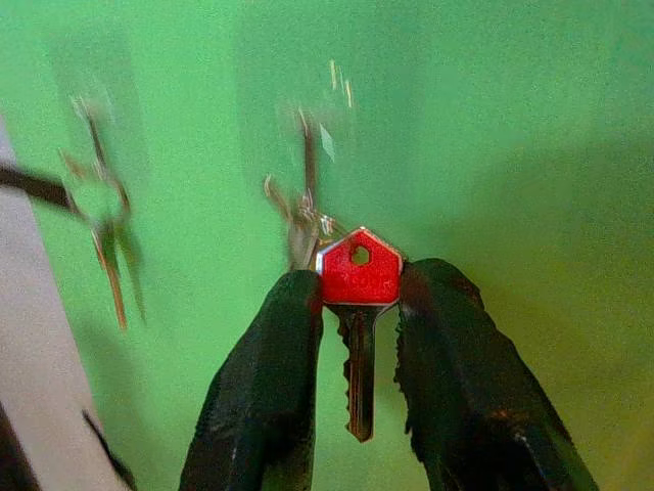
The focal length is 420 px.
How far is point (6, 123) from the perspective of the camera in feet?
0.643

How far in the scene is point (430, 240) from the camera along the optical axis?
93 millimetres

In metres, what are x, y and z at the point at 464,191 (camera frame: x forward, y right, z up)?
(0.085, 0.028, 0.010)

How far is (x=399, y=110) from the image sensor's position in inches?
3.44

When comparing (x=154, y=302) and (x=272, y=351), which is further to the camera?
(x=154, y=302)

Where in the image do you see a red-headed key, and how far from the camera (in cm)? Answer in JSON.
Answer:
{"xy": [357, 297], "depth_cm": 10.9}

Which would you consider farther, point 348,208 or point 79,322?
point 79,322

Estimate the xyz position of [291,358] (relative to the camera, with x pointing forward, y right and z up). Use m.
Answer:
(0.069, -0.006, -0.019)

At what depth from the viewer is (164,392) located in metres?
0.195

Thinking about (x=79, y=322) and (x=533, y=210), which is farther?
(x=79, y=322)

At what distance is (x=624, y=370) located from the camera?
8.0 cm

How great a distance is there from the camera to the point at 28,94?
0.573 feet

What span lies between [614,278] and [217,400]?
0.073 m

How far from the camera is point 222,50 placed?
108 mm

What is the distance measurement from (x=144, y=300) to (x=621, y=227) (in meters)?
0.167

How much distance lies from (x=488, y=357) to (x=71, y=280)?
0.218 metres

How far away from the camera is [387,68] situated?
85mm

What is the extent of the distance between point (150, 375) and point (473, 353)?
174 millimetres
